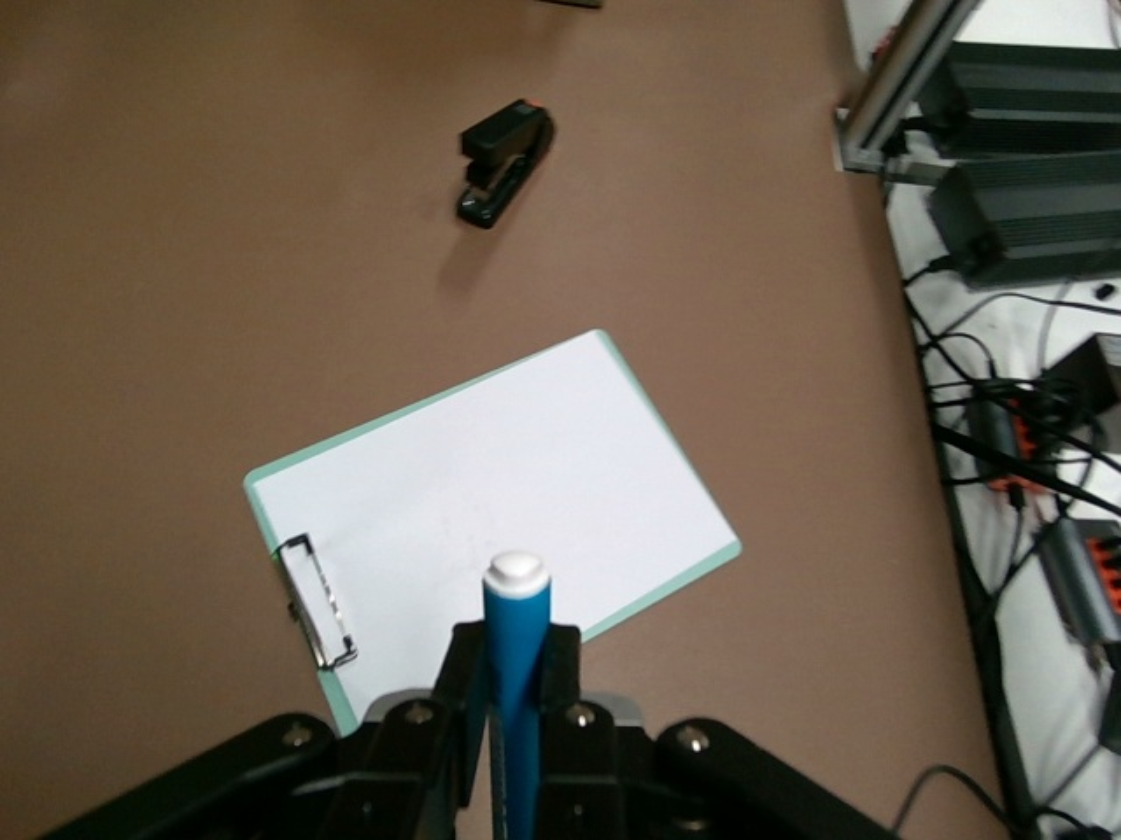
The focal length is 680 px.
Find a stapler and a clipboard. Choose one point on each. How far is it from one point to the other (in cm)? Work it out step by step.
Stapler: at (508, 144), depth ≈ 57.5 cm
Clipboard: at (550, 459), depth ≈ 52.8 cm
Gap in the image plane ≈ 26.8 cm
Depth gap = 57.5 - 52.8 = 4.7 cm
Total distance = √(gap in the image plane² + depth gap²) = √(26.8² + 4.7²) = 27.2 cm
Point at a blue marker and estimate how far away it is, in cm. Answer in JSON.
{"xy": [515, 581], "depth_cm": 14.3}
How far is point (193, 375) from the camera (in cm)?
52.5
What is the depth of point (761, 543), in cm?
51.9
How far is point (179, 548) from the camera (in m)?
0.469
